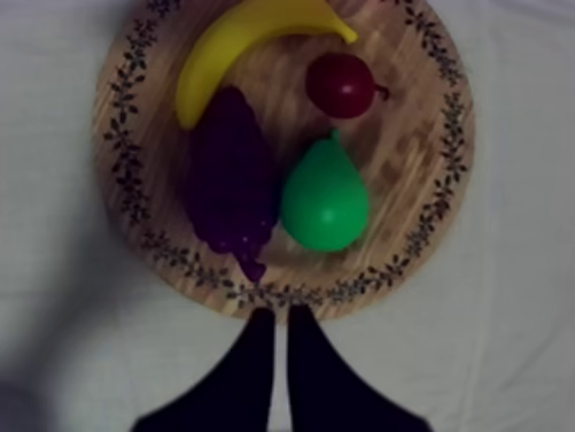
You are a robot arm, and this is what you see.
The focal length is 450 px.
Operator: How far is the surface at (329, 27) located from the surface at (262, 217)?
Robot: About 148 millimetres
Operator: How far would I have to move to get from the surface at (531, 365) to the surface at (265, 66) in a straight line?
Robot: About 437 millimetres
Operator: How far back from the lens is the surface at (486, 383)?
Robot: About 434 millimetres
Operator: Which is nearest the camera out of the surface at (262, 217) and the surface at (531, 365)?
Robot: The surface at (262, 217)
Operator: Please report the distance between the lens and the surface at (265, 66).
Robot: About 320 millimetres
Operator: Find the distance between the surface at (408, 129) and the camera.
Robot: About 354 millimetres
Operator: Please tell me the depth of the surface at (233, 145) as seen from the camera.
Robot: About 291 millimetres
Operator: Roughly how far is the surface at (486, 383) from the surface at (233, 145) in the actual scene?
Robot: About 372 millimetres
